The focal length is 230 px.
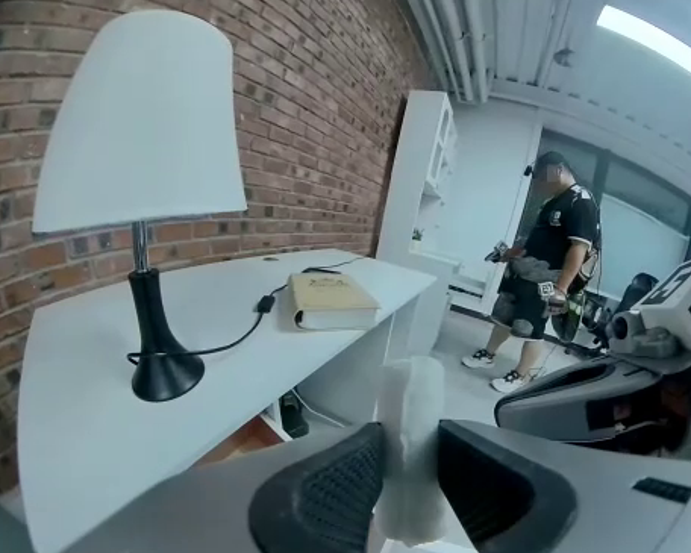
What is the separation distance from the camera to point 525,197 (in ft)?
6.775

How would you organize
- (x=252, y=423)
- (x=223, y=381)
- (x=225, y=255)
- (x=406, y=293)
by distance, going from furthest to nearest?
(x=225, y=255) > (x=406, y=293) > (x=252, y=423) > (x=223, y=381)

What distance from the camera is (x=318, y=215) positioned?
1.194m

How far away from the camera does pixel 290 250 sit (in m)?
1.092

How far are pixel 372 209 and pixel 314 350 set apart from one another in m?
1.430

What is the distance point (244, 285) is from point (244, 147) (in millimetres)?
497

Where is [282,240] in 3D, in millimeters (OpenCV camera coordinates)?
(-276, -160, 1034)

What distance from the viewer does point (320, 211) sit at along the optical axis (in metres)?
1.192

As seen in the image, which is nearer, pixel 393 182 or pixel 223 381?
pixel 223 381

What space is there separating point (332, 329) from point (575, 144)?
3.625 meters

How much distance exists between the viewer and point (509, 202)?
2.153 meters

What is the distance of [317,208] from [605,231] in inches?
132.65

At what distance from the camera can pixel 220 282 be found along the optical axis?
23.83 inches

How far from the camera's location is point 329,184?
1188mm

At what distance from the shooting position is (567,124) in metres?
1.710

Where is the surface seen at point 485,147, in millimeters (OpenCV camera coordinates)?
(1506, -1561, 2199)

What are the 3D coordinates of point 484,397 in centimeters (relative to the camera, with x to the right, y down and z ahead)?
(87.8, 78.4, 116.5)

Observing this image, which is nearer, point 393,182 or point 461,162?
point 393,182

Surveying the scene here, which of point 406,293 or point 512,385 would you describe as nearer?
point 406,293

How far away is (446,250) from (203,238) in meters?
2.456

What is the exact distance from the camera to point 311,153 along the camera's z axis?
40.34 inches

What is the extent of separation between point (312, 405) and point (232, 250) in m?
0.841

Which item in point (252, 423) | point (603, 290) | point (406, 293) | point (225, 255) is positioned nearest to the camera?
point (252, 423)
